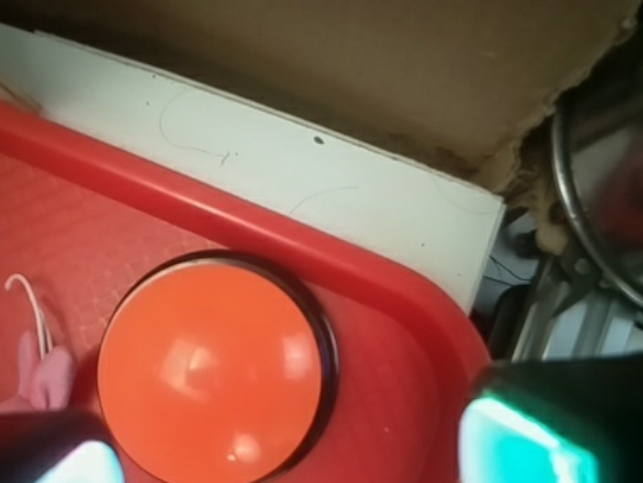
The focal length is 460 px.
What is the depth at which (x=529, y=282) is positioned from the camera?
19.4cm

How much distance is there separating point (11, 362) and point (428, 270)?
6.86 inches

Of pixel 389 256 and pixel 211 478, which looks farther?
pixel 389 256

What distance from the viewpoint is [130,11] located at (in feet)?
0.634

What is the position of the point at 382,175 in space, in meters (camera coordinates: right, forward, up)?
(0.026, 0.202, 0.029)

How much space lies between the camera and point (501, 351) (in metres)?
0.188

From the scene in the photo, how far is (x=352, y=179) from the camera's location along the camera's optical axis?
200 mm

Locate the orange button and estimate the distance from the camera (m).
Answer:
(215, 373), 0.144 m

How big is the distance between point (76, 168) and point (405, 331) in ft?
0.481

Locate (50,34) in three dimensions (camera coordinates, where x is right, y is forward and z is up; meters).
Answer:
(-0.130, 0.213, 0.101)

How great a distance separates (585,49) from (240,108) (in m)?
0.132

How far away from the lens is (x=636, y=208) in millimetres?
160

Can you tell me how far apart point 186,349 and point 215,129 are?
0.102 meters

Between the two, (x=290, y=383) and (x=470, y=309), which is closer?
(x=290, y=383)

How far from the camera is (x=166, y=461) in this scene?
0.137 m

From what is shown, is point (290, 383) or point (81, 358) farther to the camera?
point (81, 358)

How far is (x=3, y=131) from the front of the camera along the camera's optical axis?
0.572 feet

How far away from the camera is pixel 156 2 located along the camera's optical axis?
183 millimetres
